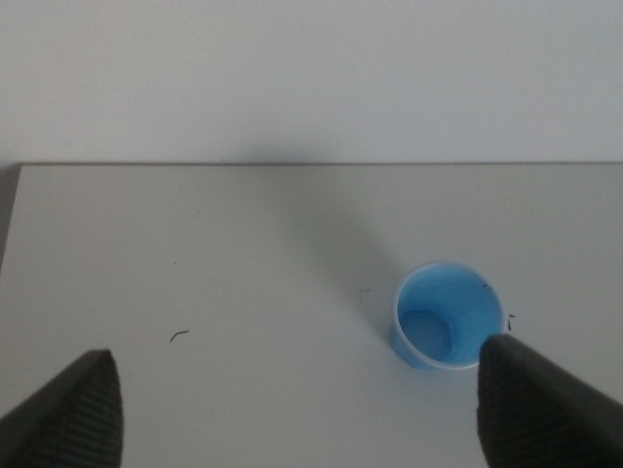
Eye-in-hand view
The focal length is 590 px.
How far away from the viewer does the surface at (248, 217) sit, in cm? Answer in a sentence.
Answer: From the viewpoint of this photo, the surface at (248, 217) is 49.4 centimetres away.
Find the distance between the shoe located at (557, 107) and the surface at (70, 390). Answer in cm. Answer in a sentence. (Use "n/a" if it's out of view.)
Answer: n/a
What is the distance between the camera and the cup, in cm? Answer in a sentence. (Use "n/a" if it's out of view.)
Answer: The cup sits 45.3 centimetres from the camera.
Can you tell how far the surface at (332, 52) is from the camera, in cm? Answer in a sentence.
Answer: The z-distance from the camera to the surface at (332, 52) is 37.8 centimetres.
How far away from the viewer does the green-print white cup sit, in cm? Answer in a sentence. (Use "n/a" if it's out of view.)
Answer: n/a
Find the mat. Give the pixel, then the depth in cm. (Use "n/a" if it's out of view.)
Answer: n/a
